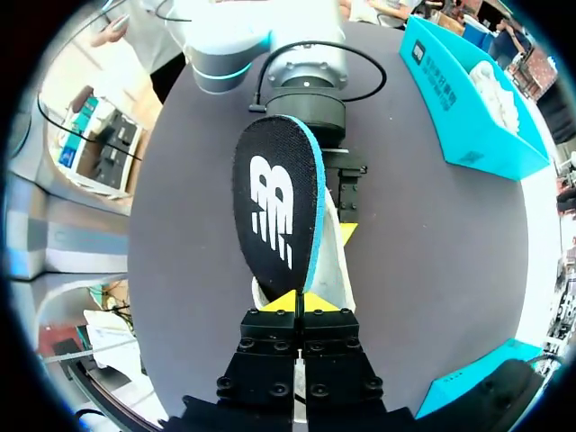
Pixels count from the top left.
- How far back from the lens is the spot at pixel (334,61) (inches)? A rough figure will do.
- 6 in
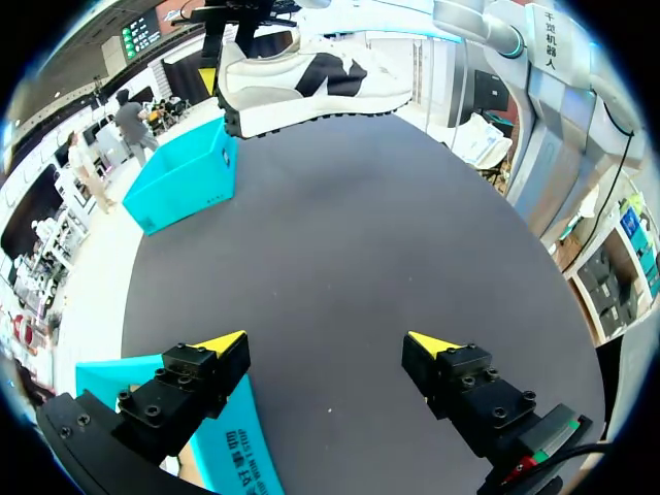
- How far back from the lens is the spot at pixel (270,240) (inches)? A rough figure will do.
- 16 in
